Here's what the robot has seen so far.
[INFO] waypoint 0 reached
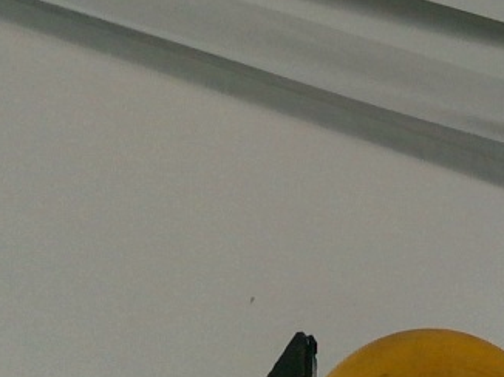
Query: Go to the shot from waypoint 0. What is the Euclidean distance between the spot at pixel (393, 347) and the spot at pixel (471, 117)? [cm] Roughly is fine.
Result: 72 centimetres
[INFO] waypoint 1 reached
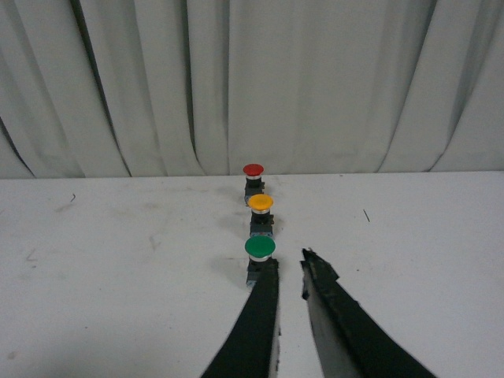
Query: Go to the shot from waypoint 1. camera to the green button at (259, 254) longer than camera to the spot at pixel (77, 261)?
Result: Nope
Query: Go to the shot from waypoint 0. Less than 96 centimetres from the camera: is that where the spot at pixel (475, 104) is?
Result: Yep
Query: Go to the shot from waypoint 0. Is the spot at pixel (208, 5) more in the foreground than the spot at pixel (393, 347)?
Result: Nope
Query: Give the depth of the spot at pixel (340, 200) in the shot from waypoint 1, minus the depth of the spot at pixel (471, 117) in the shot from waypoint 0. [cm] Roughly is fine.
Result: -13 centimetres
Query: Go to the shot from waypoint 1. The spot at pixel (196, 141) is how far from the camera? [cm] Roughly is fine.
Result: 65 centimetres
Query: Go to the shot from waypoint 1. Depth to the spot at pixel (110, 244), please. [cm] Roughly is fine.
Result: 52 centimetres
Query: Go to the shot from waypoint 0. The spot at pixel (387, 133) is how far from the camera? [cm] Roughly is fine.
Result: 78 centimetres
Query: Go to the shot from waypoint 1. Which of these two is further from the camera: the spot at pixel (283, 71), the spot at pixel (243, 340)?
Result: The spot at pixel (283, 71)
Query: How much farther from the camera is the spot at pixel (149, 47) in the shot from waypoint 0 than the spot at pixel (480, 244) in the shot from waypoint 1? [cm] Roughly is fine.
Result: 33 centimetres
